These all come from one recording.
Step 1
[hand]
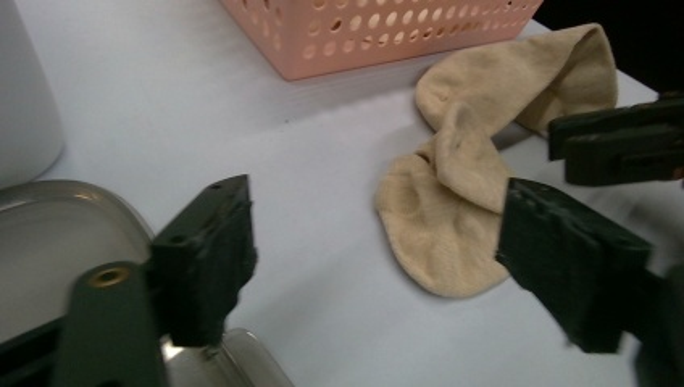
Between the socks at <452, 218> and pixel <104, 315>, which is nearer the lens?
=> Pixel <104, 315>, by the look of it.
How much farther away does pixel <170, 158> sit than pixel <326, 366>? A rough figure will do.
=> Something like 40 mm.
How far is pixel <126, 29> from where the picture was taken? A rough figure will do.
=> It's about 223 mm away.
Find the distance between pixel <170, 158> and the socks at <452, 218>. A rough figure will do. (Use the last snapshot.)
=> Approximately 143 mm.
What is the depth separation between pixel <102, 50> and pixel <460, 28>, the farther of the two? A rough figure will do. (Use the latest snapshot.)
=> 78 mm more distance.
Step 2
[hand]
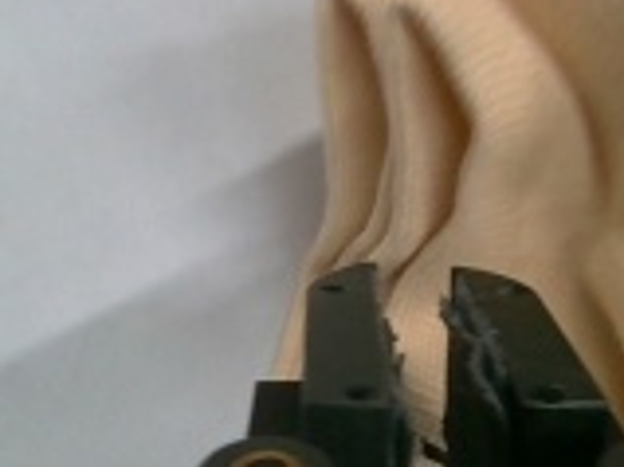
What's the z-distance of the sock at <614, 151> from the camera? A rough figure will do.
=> That's 111 mm.
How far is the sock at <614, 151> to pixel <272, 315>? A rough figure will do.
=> About 53 mm.
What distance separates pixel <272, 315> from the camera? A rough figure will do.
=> Maybe 126 mm.
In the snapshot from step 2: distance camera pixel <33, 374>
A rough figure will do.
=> Around 109 mm.
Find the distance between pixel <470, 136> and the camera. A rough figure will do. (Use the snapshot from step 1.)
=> Approximately 202 mm.
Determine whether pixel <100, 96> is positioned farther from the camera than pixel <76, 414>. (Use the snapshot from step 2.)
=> Yep
